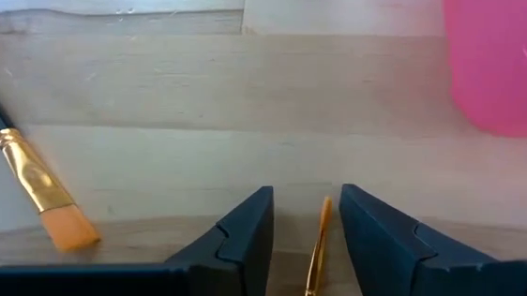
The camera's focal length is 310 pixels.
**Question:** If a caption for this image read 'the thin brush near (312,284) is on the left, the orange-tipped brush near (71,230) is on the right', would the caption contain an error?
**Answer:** yes

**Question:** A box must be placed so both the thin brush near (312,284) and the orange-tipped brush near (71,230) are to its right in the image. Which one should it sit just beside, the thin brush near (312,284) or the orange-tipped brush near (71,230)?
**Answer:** the orange-tipped brush

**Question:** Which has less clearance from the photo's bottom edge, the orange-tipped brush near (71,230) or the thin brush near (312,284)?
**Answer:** the thin brush

